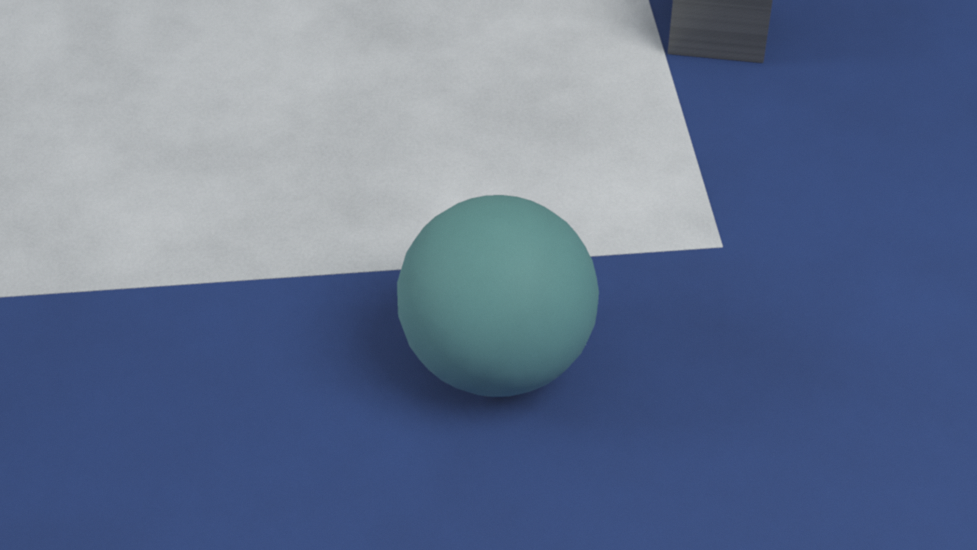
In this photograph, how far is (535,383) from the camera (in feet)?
1.670

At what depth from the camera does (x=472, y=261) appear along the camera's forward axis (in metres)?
0.495

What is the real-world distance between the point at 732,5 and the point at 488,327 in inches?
7.57

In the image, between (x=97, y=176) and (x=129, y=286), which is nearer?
(x=129, y=286)

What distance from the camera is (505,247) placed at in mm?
495

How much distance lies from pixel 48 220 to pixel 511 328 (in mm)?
173

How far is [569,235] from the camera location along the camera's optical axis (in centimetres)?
50.8

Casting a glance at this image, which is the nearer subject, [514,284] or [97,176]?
[514,284]

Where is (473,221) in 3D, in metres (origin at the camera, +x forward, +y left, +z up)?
(0.502, 0.004, 0.014)

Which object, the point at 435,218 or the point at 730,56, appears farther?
the point at 730,56

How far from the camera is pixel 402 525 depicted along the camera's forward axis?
0.497 meters

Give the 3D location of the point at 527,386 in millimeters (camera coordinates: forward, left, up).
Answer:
(509, -11, -31)

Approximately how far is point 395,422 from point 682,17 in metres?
0.196

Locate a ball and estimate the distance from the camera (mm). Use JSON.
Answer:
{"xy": [498, 296], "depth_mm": 492}

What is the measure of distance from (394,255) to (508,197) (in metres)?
0.070

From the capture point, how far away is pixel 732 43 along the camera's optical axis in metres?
0.642

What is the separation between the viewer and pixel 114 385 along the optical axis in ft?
1.748

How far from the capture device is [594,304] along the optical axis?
1.678 ft
